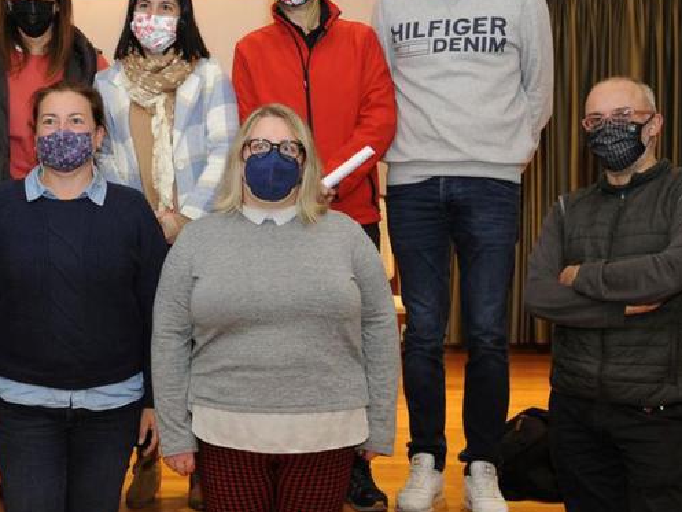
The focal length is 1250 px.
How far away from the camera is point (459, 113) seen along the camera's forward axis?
3.20 meters

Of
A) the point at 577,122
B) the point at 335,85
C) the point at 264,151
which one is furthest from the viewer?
the point at 577,122

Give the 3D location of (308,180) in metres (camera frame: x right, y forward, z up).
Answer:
(-0.07, 2.69, 0.16)

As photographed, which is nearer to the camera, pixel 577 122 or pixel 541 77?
pixel 541 77

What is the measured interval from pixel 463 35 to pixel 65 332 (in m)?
1.27

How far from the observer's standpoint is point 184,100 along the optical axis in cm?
303

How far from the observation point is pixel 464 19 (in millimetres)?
3212

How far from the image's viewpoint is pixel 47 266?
264 cm

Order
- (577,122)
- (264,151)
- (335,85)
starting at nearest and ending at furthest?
(264,151) < (335,85) < (577,122)

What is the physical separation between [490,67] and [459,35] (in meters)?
0.11

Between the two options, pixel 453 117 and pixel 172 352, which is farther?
pixel 453 117

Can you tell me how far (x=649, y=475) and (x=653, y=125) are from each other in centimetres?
75

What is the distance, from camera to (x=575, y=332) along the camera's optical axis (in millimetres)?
2896

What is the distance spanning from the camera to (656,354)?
9.10 feet

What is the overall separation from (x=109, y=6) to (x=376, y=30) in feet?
15.2

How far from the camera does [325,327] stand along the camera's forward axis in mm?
2648

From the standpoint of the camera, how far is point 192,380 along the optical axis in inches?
106

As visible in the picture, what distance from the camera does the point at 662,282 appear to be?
8.88ft

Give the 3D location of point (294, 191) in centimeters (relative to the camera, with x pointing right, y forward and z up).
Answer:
(-10, 269, 14)

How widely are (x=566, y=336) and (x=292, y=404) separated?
2.25 feet

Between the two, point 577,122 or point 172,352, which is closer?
point 172,352

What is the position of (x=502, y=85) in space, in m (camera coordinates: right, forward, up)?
(0.39, 3.22, 0.42)

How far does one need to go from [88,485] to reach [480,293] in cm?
111
